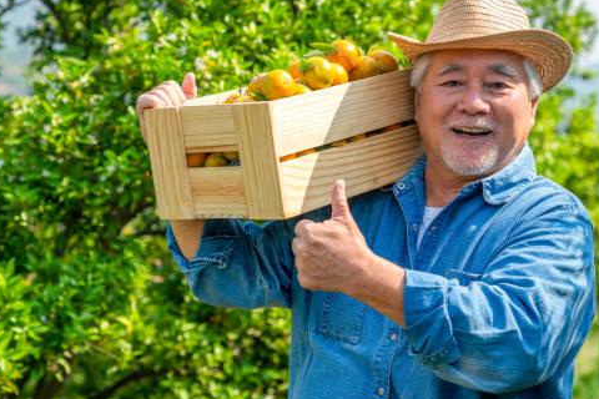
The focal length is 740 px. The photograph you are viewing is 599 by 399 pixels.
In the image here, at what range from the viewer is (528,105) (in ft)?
7.09

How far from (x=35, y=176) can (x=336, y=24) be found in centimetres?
166

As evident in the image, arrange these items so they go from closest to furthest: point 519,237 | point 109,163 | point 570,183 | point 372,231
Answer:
1. point 519,237
2. point 372,231
3. point 109,163
4. point 570,183

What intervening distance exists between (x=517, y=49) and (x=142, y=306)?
251 centimetres

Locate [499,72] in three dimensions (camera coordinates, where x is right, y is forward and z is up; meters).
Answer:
(0.58, 2.12, 0.37)

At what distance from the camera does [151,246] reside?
441 centimetres

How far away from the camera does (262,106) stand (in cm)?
182

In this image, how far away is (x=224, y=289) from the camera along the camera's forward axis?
2273 millimetres

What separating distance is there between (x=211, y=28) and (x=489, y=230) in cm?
210

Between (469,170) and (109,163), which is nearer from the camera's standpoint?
(469,170)

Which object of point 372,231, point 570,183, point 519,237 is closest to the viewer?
point 519,237

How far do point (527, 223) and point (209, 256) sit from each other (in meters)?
0.91

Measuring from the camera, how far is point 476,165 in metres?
2.08

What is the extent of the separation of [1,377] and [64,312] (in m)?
0.37

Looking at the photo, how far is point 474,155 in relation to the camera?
2085mm

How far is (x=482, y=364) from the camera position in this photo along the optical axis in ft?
5.39

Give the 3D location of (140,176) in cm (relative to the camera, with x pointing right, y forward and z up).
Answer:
(-75, 354, 11)

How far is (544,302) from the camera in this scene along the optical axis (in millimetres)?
1688

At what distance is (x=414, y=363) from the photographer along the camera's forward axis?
1918mm

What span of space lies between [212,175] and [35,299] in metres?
1.81

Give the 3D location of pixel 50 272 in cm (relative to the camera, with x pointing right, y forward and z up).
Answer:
(-118, 359, -35)

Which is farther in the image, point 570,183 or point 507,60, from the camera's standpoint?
point 570,183

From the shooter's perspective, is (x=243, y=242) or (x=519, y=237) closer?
(x=519, y=237)
